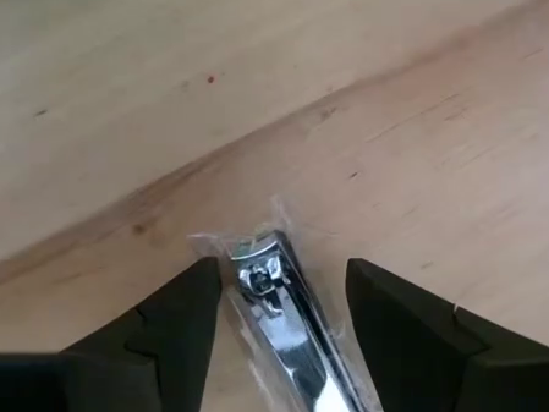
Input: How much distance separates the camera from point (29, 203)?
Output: 9.7 cm
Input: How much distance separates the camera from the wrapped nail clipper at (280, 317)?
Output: 10.8 cm
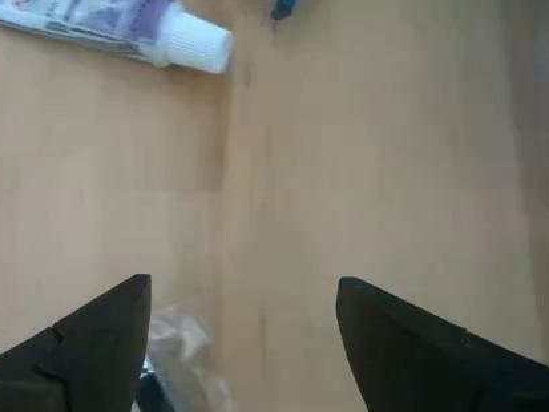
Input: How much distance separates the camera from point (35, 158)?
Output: 14.3 cm
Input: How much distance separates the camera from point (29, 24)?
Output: 14.6 cm
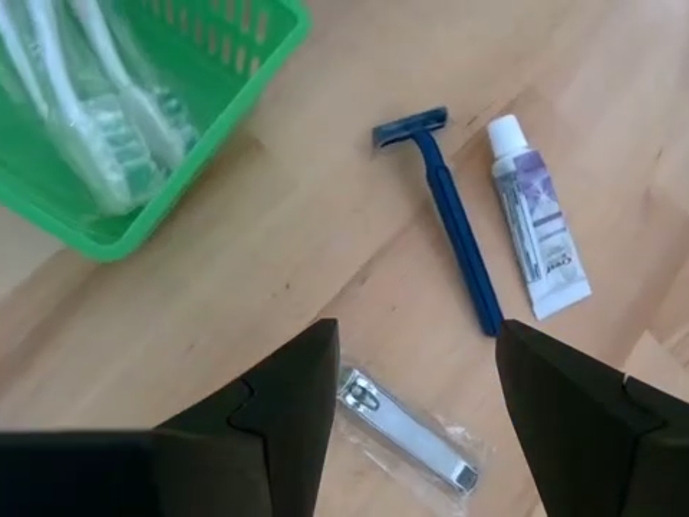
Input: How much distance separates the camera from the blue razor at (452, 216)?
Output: 21.4 cm
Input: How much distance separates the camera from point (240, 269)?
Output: 20.4 cm
